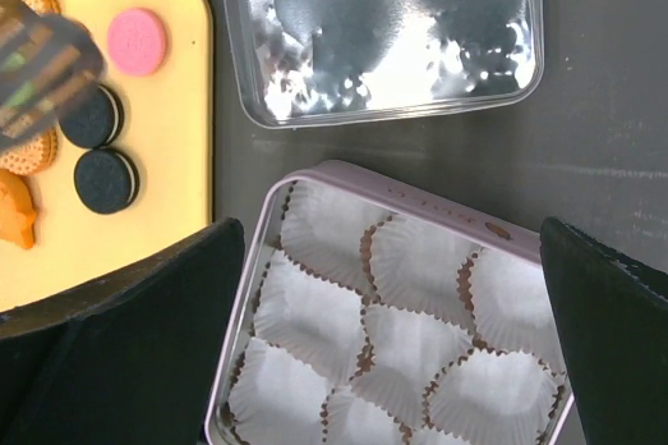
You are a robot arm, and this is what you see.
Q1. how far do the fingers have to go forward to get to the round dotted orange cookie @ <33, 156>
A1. Approx. 15.0 cm

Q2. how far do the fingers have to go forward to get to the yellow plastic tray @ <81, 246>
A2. Approx. 10.7 cm

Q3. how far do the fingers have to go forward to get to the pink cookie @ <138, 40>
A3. Approx. 19.3 cm

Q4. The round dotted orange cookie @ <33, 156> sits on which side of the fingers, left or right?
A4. Left

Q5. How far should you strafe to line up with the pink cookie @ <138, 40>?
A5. 17.1 cm left

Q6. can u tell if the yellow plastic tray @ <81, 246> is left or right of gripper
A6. Left

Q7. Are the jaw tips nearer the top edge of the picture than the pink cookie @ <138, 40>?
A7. No

